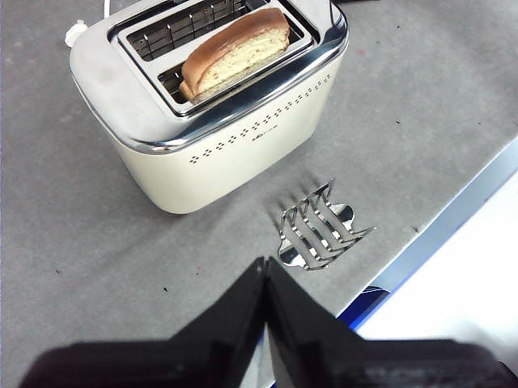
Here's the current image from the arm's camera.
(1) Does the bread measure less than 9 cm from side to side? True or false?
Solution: True
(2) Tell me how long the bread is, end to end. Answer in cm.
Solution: Somewhere around 10.1 cm.
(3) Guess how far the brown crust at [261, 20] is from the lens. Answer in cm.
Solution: Close to 30.3 cm.
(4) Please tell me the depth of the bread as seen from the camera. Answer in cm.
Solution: 30.5 cm or so.
